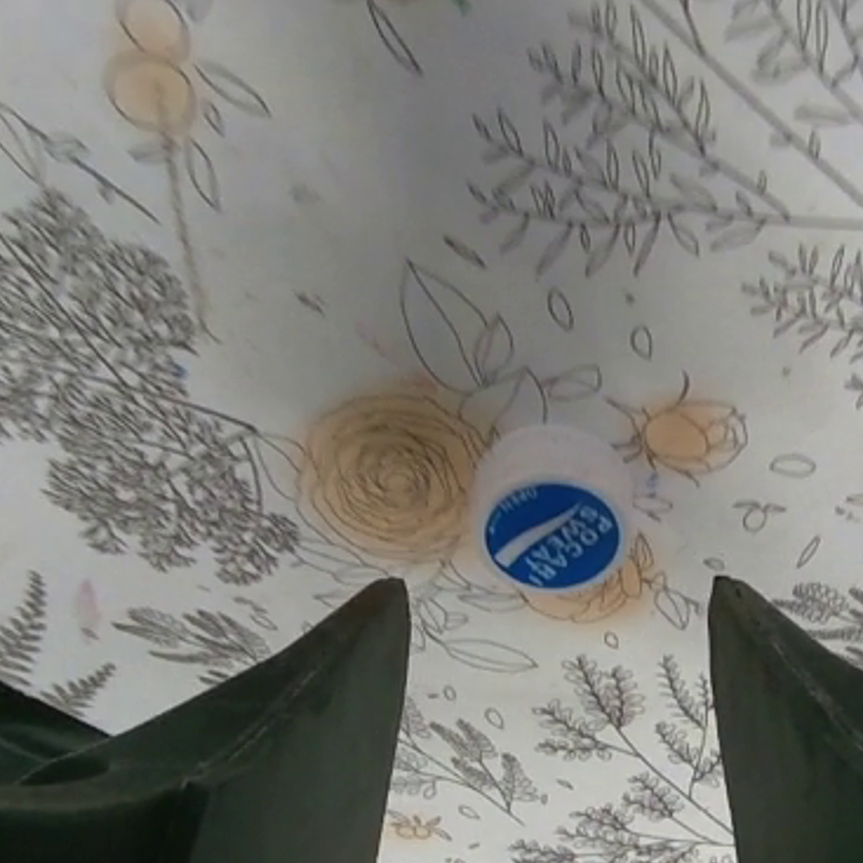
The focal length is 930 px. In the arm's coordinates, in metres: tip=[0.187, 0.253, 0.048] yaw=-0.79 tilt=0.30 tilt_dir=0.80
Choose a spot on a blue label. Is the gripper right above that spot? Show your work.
Blue label: at (553, 534)
Going straight down, the gripper lands at: (561, 526)
Gap right in the picture: about -0.001 m
Gap up in the picture: about -0.001 m
Picture right, in the arm's axes = (cos(yaw), sin(yaw)) = (cos(-0.79), sin(-0.79)) = (0.704, -0.710)
Picture up, in the arm's axes = (-sin(yaw), cos(yaw)) = (0.710, 0.704)
Move = gap right * picture right + gap up * picture up = -0.001 * (0.704, -0.710) + (-0.001) * (0.710, 0.704) = (-0.001, 0.000) m
Target = tip + move = (0.187, 0.253) + (-0.001, 0.000) = (0.186, 0.253) m
Distance to move = sqrt((-0.001)^2 + 0.000^2) = 0.001 m
Lined up (within 0.02 m)? 0.001 < 0.02, so yes
